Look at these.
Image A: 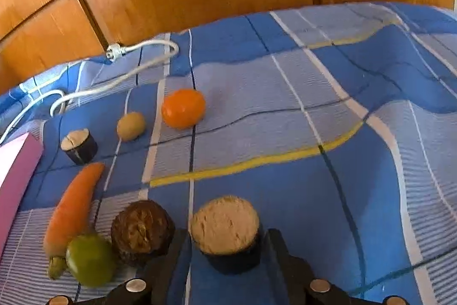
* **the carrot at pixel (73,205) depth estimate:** 17cm
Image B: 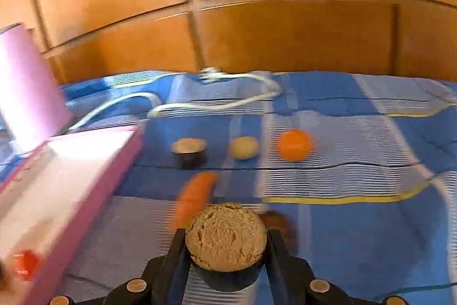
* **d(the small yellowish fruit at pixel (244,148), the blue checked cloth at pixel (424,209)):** 19cm
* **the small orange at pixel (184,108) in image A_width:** 4cm
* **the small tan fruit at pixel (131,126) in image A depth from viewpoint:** 23cm
